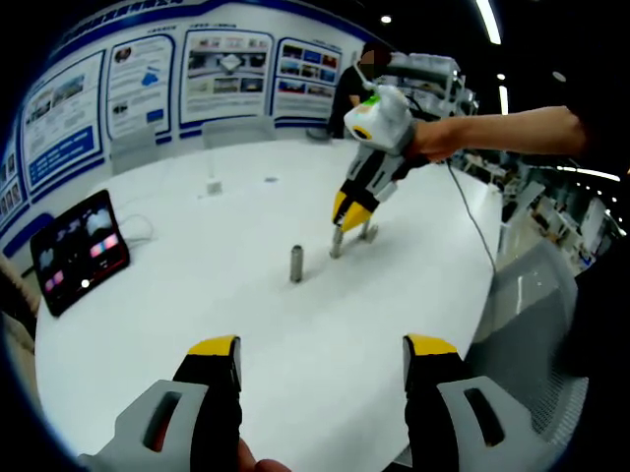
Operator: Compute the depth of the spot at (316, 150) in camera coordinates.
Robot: 95.4 centimetres
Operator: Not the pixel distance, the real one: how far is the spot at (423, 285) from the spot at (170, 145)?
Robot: 221.4 centimetres
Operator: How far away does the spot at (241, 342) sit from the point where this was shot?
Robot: 19.9 centimetres
